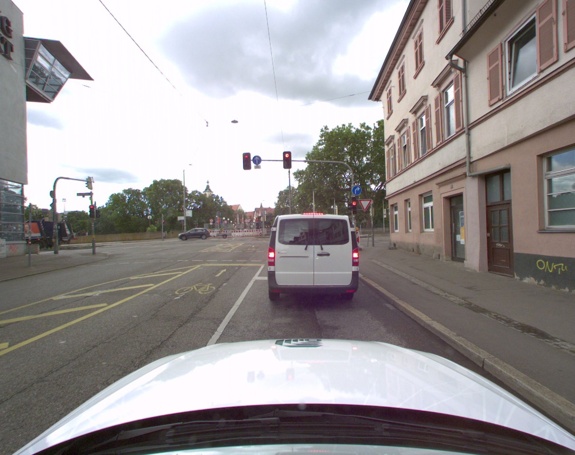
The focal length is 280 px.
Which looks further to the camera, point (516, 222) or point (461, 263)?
point (461, 263)

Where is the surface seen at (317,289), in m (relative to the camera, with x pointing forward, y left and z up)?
(5.45, -0.59, -1.19)

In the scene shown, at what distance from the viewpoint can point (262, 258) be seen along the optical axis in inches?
561

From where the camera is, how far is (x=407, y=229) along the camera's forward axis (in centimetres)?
1593

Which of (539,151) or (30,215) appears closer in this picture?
(539,151)

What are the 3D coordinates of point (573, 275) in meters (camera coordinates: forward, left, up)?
(5.87, -6.08, -1.01)

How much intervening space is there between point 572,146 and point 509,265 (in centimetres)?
343

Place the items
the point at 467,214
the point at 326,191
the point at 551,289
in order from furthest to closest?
the point at 326,191 > the point at 467,214 > the point at 551,289

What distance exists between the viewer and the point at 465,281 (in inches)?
299

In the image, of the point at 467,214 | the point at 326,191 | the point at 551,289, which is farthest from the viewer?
the point at 326,191

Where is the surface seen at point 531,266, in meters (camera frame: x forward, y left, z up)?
(6.91, -6.10, -0.97)

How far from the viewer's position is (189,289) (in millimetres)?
7433

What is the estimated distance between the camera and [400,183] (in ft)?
54.0

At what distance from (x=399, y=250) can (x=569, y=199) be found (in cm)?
1005

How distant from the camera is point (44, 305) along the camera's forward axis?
613cm

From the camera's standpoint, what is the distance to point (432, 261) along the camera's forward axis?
1110 cm

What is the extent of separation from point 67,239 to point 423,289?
42.9m

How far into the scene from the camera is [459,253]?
11.1 metres

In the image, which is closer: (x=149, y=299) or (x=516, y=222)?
(x=149, y=299)

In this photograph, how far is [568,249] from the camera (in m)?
5.95

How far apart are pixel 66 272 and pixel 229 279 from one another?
26.1 ft

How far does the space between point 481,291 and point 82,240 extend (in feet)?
171

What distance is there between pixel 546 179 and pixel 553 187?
244 millimetres
